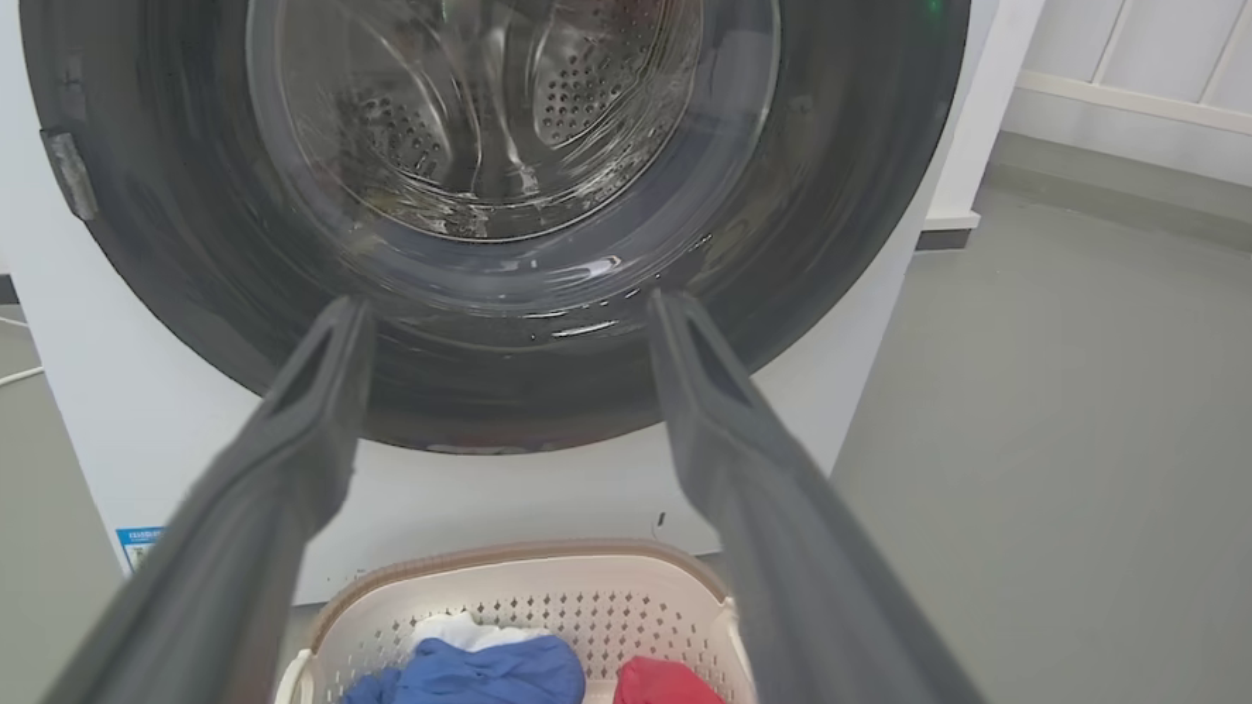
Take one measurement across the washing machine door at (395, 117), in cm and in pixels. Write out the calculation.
Real span ≈ 49.0 cm
Edges: (38, 117), (944, 117)
Span in pixels = 944 - 38 = 906 px
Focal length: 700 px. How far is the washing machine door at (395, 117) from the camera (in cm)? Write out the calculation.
Distance from the camera = focal length × real span / span in pixels = 700 × 49.0 / 906 = 37.9 cm
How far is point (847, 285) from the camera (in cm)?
45.4
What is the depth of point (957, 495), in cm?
77.7
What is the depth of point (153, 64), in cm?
34.9
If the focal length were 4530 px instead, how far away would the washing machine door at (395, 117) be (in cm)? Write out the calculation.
Distance from the camera = focal length × real span / span in pixels = 4530 × 49.0 / 906 = 245.0 cm
